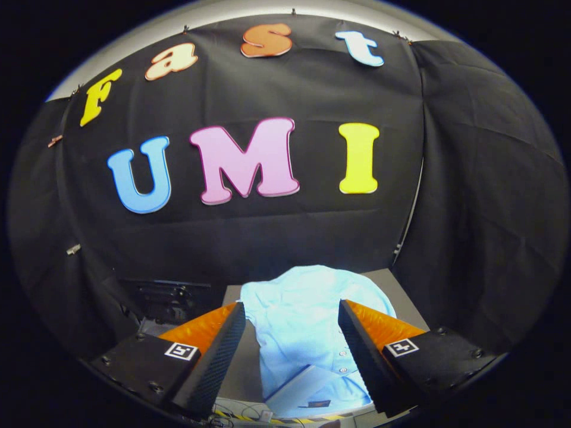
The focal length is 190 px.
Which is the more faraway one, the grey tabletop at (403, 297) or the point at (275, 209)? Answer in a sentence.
Seen from the camera, of the grey tabletop at (403, 297) and the point at (275, 209) the further one is the point at (275, 209).

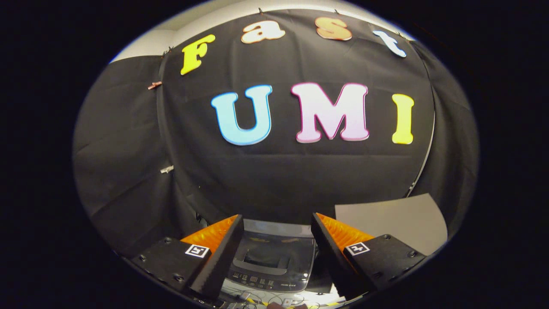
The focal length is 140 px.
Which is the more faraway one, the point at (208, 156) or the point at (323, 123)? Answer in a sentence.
Seen from the camera, of the point at (208, 156) and the point at (323, 123) the further one is the point at (208, 156).

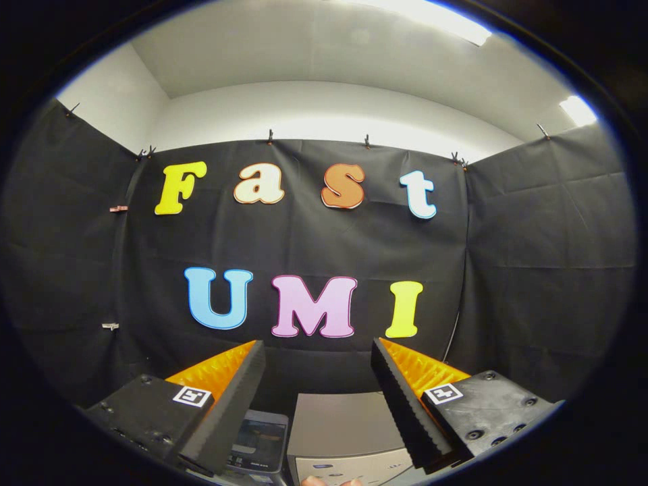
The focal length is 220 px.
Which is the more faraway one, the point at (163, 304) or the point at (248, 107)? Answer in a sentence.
Seen from the camera, of the point at (163, 304) and the point at (248, 107) the further one is the point at (248, 107).

